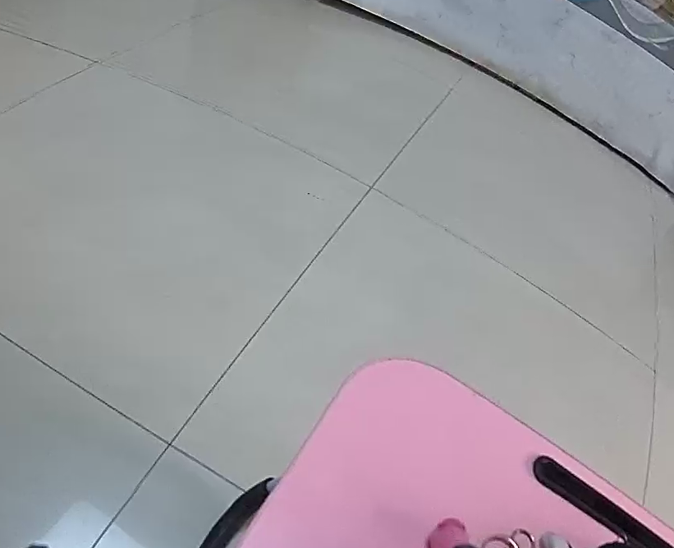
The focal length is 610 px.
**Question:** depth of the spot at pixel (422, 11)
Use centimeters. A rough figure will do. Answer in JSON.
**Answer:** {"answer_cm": 165}

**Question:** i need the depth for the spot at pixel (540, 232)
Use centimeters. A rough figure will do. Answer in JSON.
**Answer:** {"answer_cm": 117}

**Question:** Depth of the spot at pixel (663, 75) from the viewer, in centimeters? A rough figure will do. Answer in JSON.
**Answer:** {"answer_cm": 146}

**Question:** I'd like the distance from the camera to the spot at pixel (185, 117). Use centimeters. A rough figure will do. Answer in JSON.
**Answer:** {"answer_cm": 106}

